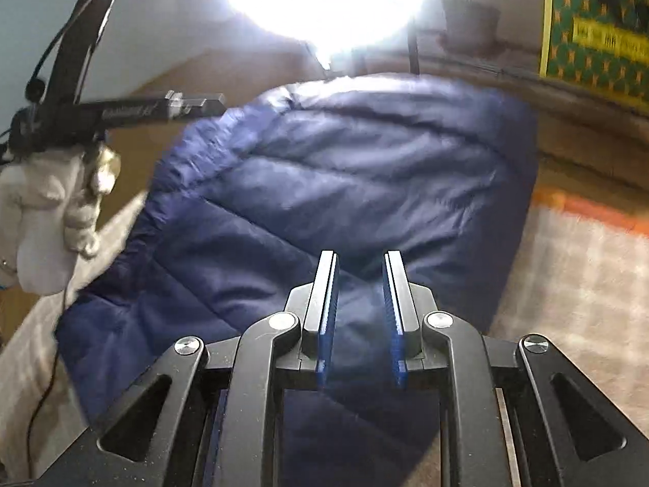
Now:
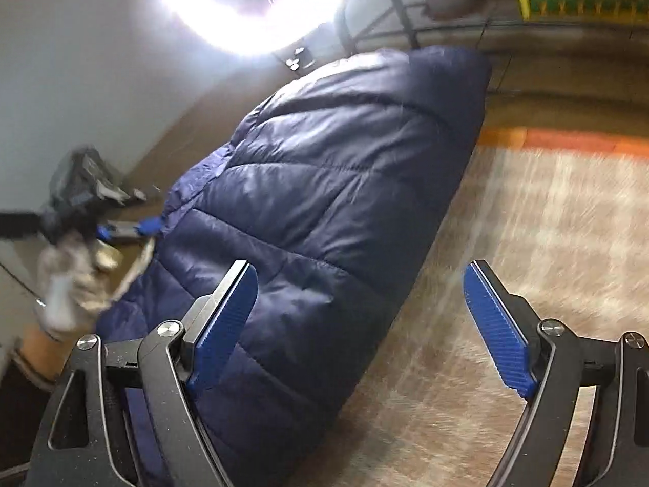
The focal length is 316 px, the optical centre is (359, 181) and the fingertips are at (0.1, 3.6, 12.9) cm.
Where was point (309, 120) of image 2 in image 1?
[384, 137]
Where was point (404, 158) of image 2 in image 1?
[495, 204]
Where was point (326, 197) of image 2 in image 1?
[422, 227]
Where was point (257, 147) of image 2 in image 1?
[307, 148]
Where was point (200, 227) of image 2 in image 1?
[233, 231]
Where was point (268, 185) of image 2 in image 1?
[336, 199]
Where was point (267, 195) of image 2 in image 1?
[336, 211]
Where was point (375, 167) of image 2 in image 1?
[474, 207]
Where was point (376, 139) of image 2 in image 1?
[469, 178]
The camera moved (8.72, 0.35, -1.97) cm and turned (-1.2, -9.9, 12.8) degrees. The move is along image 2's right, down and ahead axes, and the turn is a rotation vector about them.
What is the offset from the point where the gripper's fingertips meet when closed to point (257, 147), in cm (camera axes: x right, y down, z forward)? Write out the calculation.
Same point in image 1: (307, 148)
Lens distortion: small
Corrected for the turn = (307, 148) rotated by (1.2, 9.9, -12.8) degrees = (355, 148)
Shift in x = 355 − 257 = 98 px
Pixels from centre = 355 − 359 = -4 px
Depth = (focal length × move right − pixels from centre × move ahead) / shift = (316 × 8.72 − (-4) × (-1.97)) / 98 = (2755.52 − 7.88) / 98 = 2747.64 / 98 = 28.0 cm
Right of the camera ≈ -9.4 cm
Down from the camera ≈ -3.1 cm
From the fingertips = (right, down, depth) − fingertips = (-9.4, -3.1, 28.0) − (0.1, 3.6, 12.9) = (-9.5, -6.7, 15.1) cm
If I closed now, would that point be between the fingertips? no
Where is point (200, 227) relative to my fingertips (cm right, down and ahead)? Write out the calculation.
Same point in image 1: (233, 231)
Lens distortion: too large to triangulate
Depth ≈ 25.3 cm
Right of the camera ≈ -14.1 cm
Down from the camera ≈ 4.2 cm
From the fingertips = (right, down, depth) − fingertips = (-14.1, 4.2, 25.3) − (0.1, 3.6, 12.9) = (-14.2, 0.6, 12.4) cm
If I closed now, would that point be between the fingertips? no
